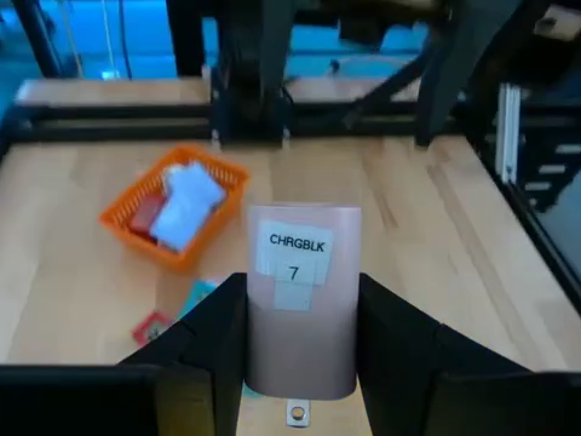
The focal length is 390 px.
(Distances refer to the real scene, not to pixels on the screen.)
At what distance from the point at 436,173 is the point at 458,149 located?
7.8 centimetres

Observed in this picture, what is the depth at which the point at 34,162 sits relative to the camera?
53.9cm

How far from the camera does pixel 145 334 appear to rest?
381 millimetres

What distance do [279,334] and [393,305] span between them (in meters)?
0.026

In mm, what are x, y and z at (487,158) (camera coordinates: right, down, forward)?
(301, -92, 629)

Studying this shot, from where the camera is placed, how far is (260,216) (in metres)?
0.086

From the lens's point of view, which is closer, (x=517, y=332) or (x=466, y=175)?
(x=517, y=332)

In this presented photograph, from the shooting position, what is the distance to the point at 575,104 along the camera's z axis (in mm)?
719

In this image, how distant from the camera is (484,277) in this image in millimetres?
482

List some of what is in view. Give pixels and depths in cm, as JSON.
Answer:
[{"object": "lavender charger block", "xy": [300, 308], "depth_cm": 8.6}, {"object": "red-orange tray", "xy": [176, 208], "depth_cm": 41.2}]

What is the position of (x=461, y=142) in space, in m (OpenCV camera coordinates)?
(0.274, -0.122, 0.656)

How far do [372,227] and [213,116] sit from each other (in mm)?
293

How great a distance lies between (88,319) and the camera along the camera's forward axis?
0.395 m

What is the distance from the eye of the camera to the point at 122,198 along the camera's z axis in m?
0.444

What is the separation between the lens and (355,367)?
0.091 meters

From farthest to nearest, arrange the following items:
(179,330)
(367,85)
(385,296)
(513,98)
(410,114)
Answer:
(367,85) → (410,114) → (513,98) → (385,296) → (179,330)

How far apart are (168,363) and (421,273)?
17.98 inches

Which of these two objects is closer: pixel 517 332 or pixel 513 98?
pixel 517 332
